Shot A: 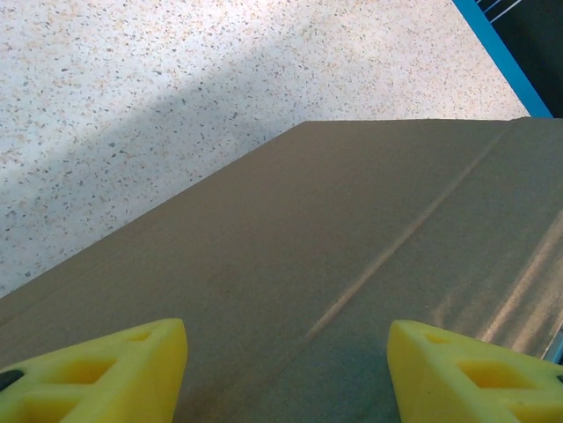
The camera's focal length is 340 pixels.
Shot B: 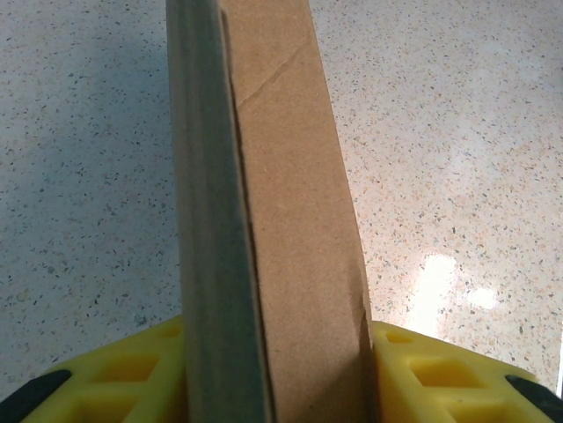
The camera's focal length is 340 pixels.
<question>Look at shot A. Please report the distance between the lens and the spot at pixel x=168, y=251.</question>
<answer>17.2 cm</answer>
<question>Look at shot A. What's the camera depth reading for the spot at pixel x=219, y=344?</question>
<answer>10.8 cm</answer>
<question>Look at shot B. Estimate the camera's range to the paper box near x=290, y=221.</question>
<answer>6.8 cm</answer>
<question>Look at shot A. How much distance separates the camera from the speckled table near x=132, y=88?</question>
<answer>28.6 cm</answer>
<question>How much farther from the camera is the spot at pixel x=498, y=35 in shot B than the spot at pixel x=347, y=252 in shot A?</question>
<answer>24.4 cm</answer>
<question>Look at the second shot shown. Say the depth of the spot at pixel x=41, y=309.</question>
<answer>22.2 cm</answer>
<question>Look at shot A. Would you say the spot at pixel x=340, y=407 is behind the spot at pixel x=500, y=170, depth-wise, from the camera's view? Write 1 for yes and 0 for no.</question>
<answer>0</answer>
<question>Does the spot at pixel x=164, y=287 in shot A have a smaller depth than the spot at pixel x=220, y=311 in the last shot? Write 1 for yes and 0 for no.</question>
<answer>0</answer>
